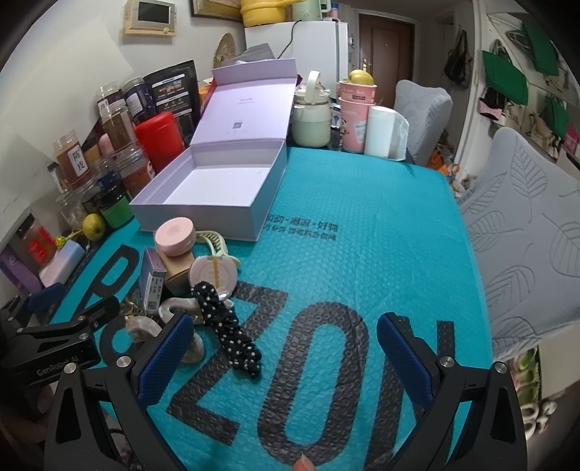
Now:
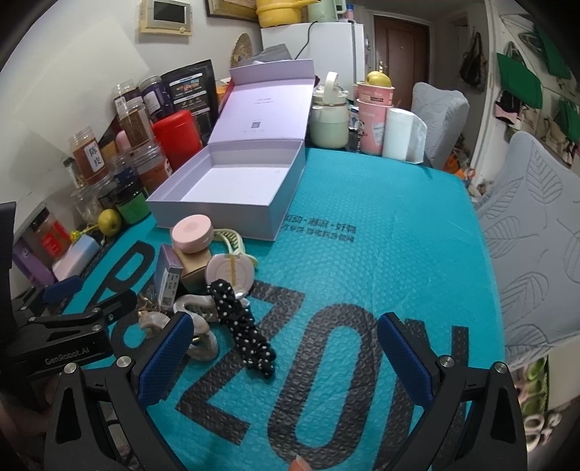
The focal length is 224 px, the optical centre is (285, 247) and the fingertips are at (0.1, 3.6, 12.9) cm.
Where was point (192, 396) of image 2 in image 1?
[182, 398]
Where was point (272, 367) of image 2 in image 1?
[258, 367]
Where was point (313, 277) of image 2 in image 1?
[296, 276]
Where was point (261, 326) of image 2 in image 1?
[246, 327]
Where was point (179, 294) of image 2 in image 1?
[163, 297]
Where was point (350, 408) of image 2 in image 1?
[338, 405]
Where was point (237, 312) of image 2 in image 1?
[221, 314]
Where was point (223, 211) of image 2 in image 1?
[205, 213]
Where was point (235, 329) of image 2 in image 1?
[219, 331]
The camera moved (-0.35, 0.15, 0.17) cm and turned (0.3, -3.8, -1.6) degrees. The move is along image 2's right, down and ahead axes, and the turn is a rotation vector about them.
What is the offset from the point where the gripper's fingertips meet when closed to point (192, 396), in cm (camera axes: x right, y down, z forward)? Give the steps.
Same point in image 1: (182, 398)
Lens distortion: too large to triangulate
Depth: about 16.9 cm
Right of the camera: about -9.0 cm
Down from the camera: about 14.5 cm
From the fingertips = (right, down, depth) - fingertips = (-9.0, 14.5, 16.9) - (0.1, 3.6, 12.9) = (-9.1, 10.9, 4.0) cm
Between the fingers? no
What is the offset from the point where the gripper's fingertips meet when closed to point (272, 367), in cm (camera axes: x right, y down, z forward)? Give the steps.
Same point in image 1: (258, 367)
Lens distortion: too large to triangulate
Depth: about 17.5 cm
Right of the camera: about -1.1 cm
Down from the camera: about 10.5 cm
From the fingertips = (right, down, depth) - fingertips = (-1.1, 10.5, 17.5) - (0.1, 3.6, 12.9) = (-1.2, 6.9, 4.6) cm
Between the fingers? no
